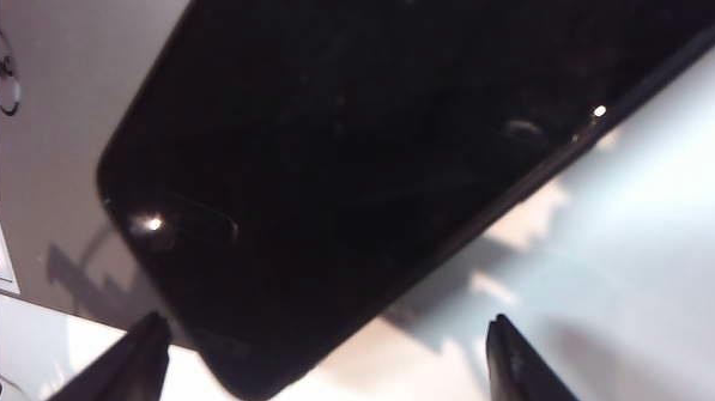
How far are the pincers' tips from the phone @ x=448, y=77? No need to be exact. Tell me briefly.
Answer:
That's about 5 cm.
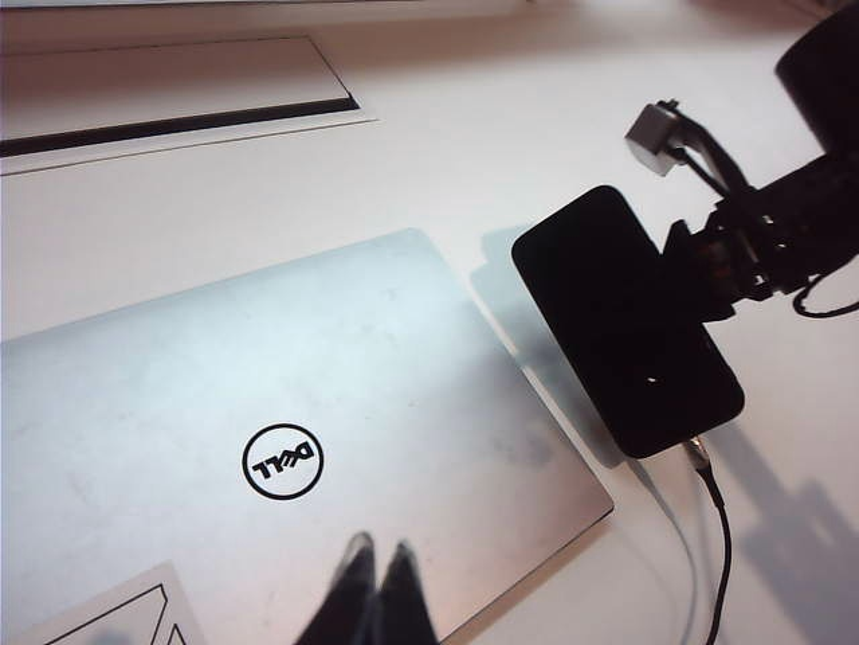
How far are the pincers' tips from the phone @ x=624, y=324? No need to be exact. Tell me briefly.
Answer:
That's about 31 cm.
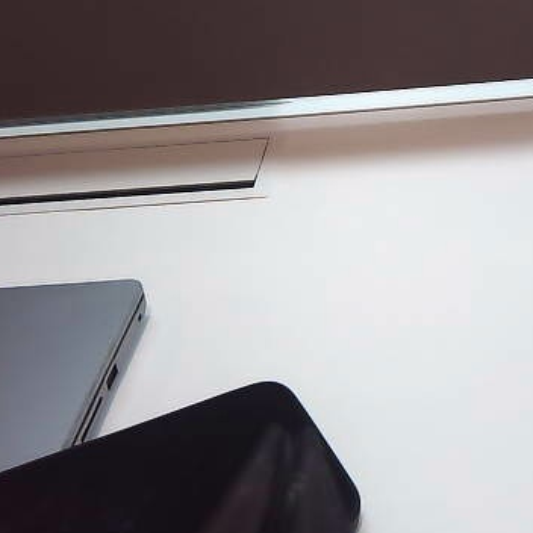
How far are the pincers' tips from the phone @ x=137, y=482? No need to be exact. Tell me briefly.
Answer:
That's about 19 cm.
